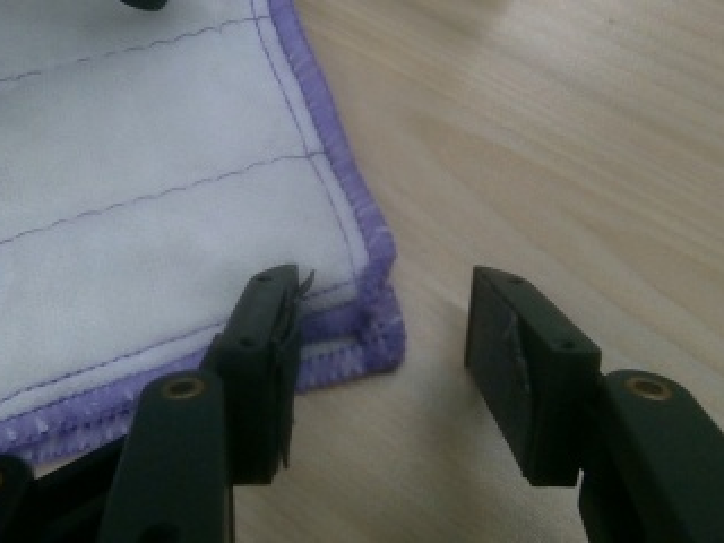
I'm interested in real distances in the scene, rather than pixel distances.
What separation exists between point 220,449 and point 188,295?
0.066 metres

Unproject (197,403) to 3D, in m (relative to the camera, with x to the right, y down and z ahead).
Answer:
(-0.020, 0.016, 0.060)

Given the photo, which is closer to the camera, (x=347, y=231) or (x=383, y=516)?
(x=383, y=516)

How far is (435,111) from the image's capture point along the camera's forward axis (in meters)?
0.138

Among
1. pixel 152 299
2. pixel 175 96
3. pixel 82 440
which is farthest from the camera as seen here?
pixel 175 96

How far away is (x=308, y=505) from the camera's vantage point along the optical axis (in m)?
0.103

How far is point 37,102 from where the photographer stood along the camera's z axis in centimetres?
13.5

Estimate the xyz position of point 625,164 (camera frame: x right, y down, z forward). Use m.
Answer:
(0.070, -0.029, 0.135)

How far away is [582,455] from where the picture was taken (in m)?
0.071

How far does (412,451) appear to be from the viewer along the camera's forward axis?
0.107 metres

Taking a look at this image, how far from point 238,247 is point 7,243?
65mm

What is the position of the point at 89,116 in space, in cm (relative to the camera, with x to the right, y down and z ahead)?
(-7.6, -4.4, 13.4)

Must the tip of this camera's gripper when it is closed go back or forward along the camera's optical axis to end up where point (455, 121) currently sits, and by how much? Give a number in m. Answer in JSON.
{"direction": "forward", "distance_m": 0.025}

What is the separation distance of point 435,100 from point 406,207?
35mm

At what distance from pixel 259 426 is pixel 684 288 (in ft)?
0.358

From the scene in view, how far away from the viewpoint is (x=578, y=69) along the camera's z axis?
0.477 feet

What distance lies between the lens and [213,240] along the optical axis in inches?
4.56

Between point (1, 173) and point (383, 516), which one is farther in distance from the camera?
point (1, 173)

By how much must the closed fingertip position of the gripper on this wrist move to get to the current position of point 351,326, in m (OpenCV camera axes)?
(-0.006, 0.006, 0.002)

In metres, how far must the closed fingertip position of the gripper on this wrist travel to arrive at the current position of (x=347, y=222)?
0.023

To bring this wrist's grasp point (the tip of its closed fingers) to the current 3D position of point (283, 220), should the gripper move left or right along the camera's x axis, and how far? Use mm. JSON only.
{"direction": "left", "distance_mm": 22}

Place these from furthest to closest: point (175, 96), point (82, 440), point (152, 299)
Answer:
point (175, 96) > point (152, 299) > point (82, 440)

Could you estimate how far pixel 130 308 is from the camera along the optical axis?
0.115 metres

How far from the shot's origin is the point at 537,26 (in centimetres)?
15.1

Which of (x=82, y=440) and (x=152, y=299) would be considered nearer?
(x=82, y=440)

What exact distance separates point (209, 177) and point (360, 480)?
83 millimetres

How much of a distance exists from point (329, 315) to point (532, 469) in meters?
0.053
